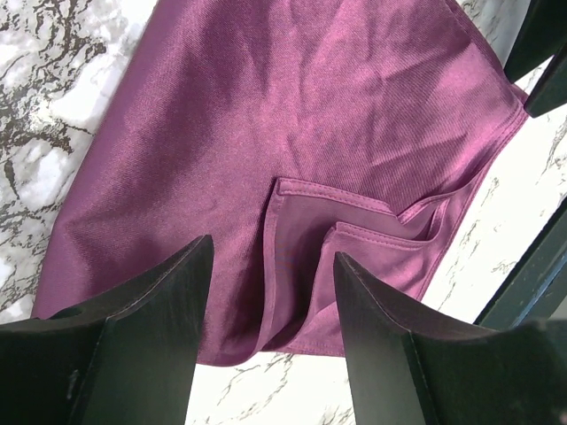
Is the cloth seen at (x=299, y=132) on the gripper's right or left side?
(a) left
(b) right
(b) right

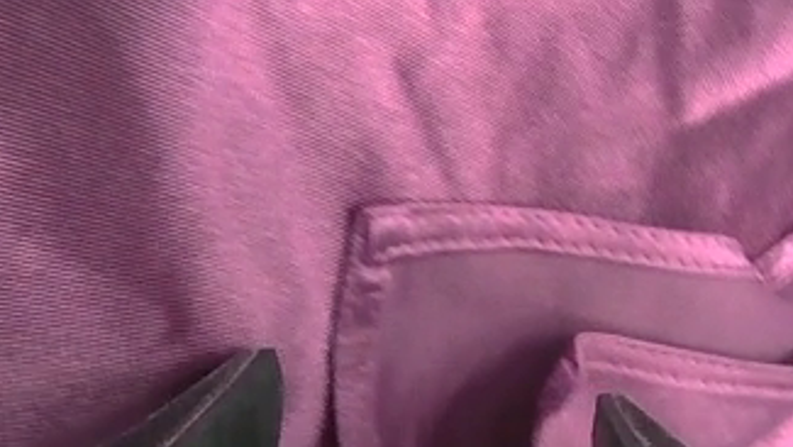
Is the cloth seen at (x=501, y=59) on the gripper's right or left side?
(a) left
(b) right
(b) right

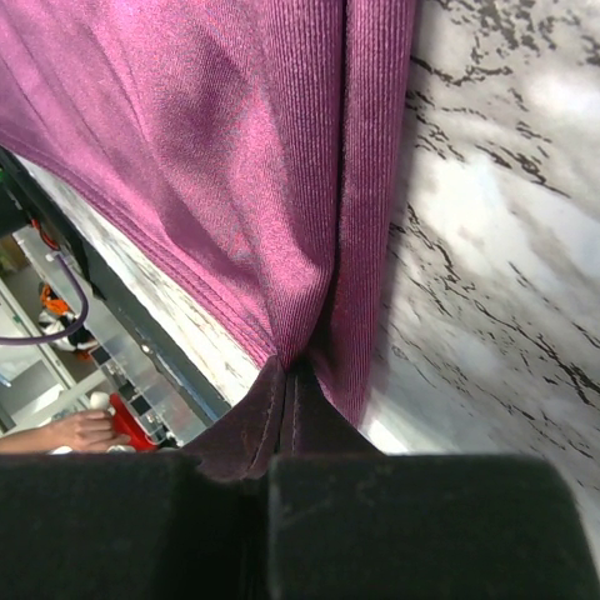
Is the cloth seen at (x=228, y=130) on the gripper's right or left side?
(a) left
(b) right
(a) left

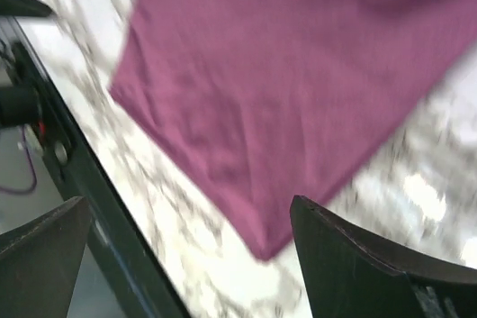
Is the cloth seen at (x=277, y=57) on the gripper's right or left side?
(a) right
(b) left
(a) right

